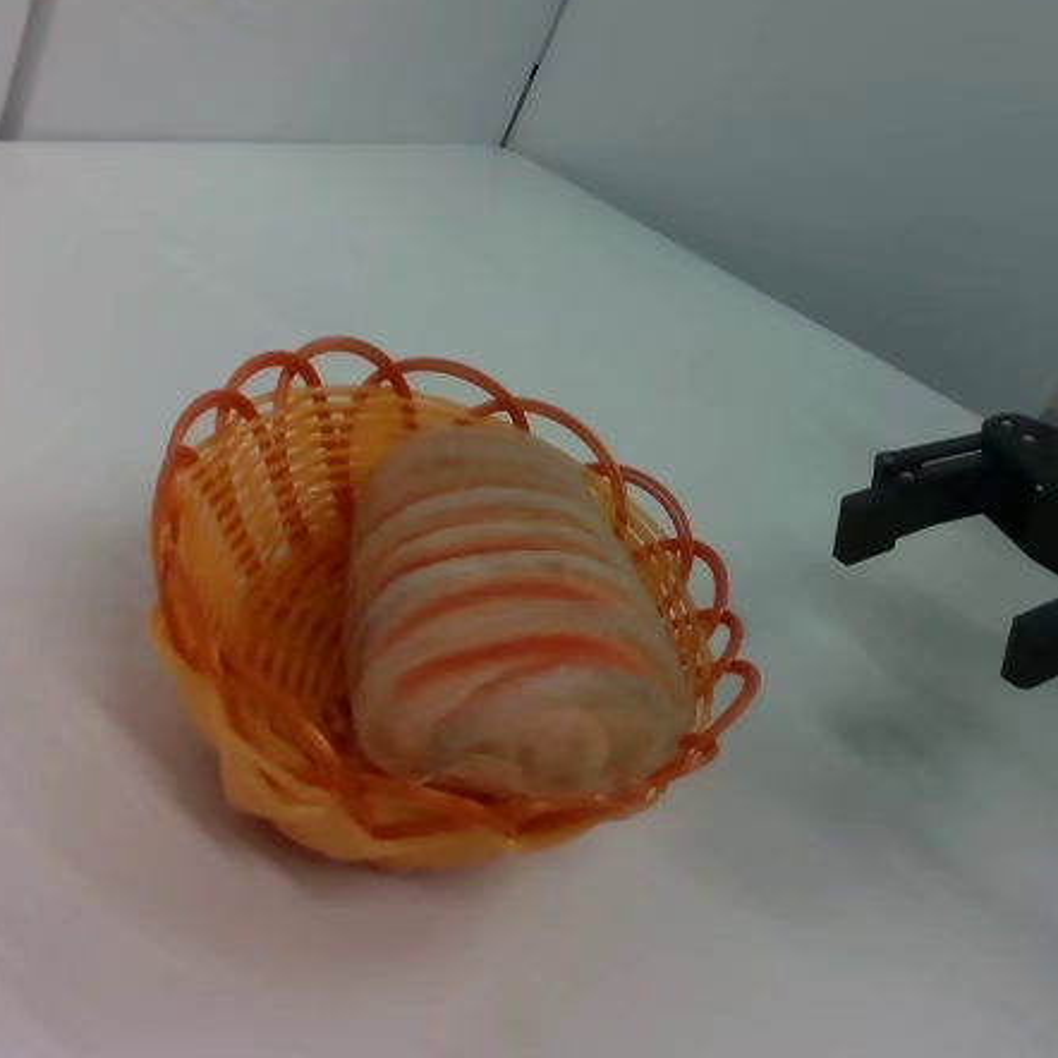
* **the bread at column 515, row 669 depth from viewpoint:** 27.9 cm
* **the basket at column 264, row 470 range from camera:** 33.6 cm
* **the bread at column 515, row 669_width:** 6.5 cm
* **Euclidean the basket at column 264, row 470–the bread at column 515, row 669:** 9.1 cm
